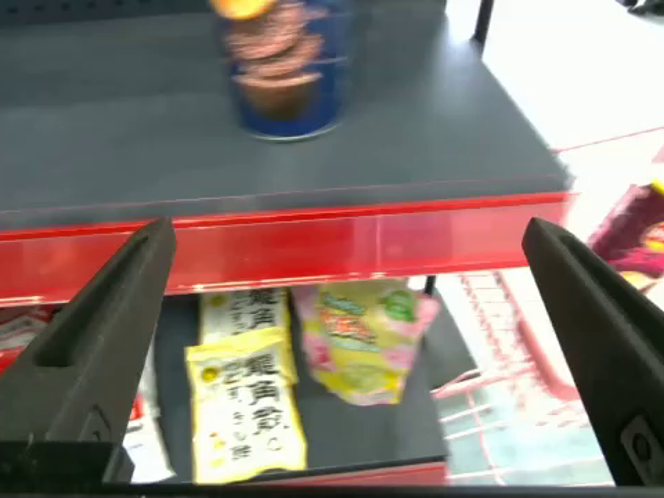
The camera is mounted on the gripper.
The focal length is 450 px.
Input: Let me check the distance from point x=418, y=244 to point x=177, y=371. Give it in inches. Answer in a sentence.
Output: A straight line from point x=418, y=244 to point x=177, y=371 would be 16.5 inches long.
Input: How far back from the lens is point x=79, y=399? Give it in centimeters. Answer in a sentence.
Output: The range from the camera to point x=79, y=399 is 7.0 centimeters.
